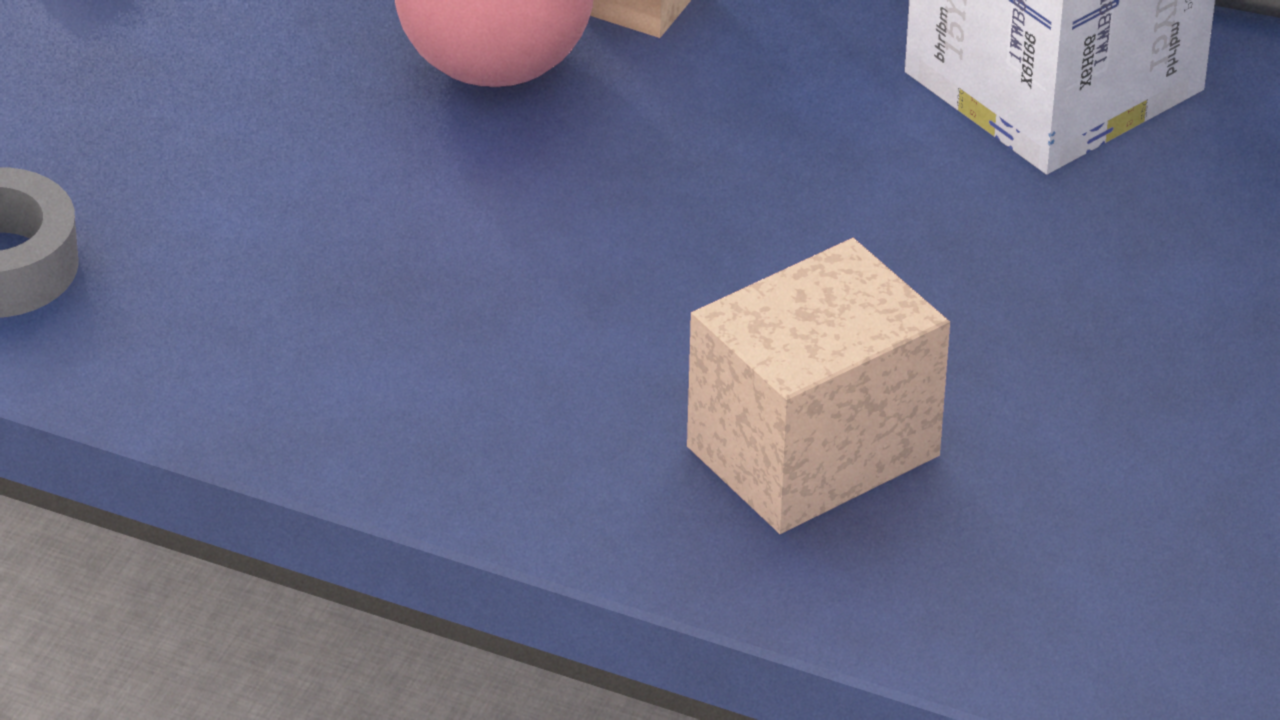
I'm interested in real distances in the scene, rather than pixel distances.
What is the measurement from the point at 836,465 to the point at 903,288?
5.7 cm

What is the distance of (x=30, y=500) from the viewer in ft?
8.60

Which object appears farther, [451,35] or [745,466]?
[451,35]

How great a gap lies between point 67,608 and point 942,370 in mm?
1209

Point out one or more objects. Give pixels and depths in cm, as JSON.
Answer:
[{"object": "box", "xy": [816, 384], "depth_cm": 139.4}]

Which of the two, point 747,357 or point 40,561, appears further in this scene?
point 40,561

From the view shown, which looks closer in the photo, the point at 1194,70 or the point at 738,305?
the point at 738,305

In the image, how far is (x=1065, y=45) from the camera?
1522 mm

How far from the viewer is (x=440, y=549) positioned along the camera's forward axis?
1.42m

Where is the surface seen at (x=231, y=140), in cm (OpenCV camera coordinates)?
(-13.5, -7.2, 156.3)

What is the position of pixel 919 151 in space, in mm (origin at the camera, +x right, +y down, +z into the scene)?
(92, -69, 1564)

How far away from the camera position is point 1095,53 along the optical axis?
1.54 metres

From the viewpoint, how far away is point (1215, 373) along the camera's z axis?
1484mm

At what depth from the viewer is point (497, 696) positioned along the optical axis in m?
2.52

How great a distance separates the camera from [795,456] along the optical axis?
1.41 meters

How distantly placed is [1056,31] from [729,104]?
4.86 inches

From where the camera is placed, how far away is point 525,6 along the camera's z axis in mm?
1543

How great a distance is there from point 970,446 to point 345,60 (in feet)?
0.90
